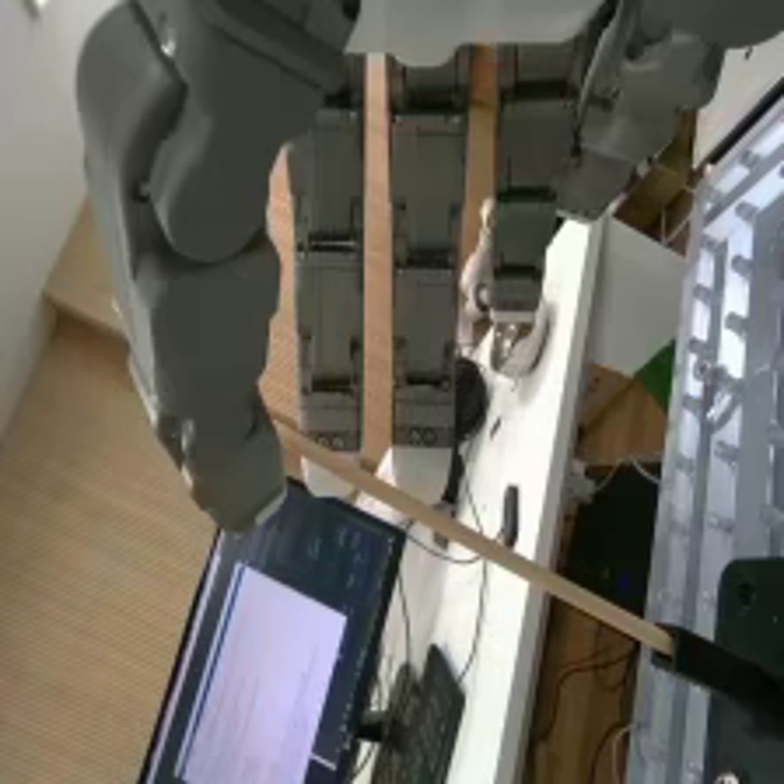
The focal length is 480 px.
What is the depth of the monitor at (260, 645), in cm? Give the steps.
Physical size ≈ 32.4 cm
Opposite edges: (191, 624), (372, 679)
Size in pixels = √((372 − 191)² + (679 − 624)²) = 189 px
Distance = focal length × physical size ÷ size in pixels = 480 × 32.4 ÷ 189 = 82.3 cm
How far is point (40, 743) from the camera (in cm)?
216.8
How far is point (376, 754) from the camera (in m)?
0.923
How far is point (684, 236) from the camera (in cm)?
172.2
